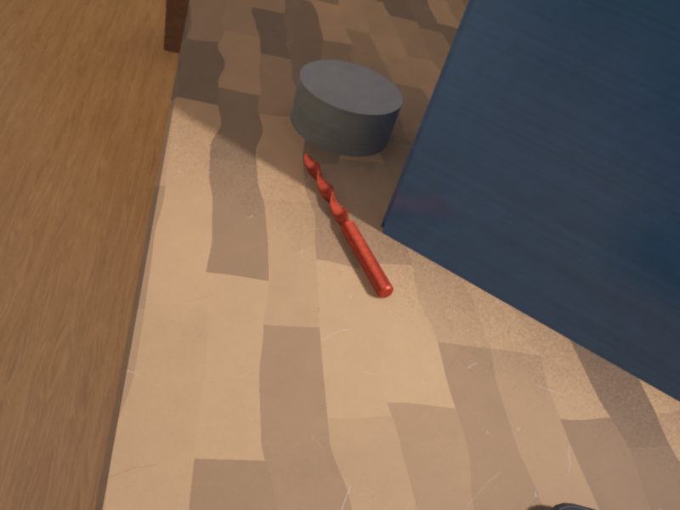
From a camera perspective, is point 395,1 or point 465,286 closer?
point 465,286

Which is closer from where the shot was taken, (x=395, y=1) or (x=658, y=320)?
(x=658, y=320)

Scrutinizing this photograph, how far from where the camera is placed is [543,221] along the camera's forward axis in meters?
0.219

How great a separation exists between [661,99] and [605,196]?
0.120 feet

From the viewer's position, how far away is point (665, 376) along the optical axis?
0.744 ft

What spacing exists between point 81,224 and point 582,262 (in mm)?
1008

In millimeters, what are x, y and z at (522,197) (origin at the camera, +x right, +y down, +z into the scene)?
(68, -21, 219)

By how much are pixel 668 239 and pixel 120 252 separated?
3.187ft

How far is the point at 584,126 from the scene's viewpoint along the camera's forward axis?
19.5 centimetres

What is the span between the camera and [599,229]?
210 millimetres

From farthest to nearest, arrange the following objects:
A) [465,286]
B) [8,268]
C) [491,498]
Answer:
1. [8,268]
2. [465,286]
3. [491,498]

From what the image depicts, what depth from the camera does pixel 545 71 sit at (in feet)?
0.631

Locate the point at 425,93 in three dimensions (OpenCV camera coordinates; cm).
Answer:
(5.5, -10.3, 37.5)

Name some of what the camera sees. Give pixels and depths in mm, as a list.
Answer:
- cylinder [345,108]: 282 mm

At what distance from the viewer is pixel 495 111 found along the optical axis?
8.16 inches

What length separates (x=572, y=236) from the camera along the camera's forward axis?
0.217 meters

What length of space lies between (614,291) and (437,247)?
0.070 meters

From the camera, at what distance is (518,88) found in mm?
199
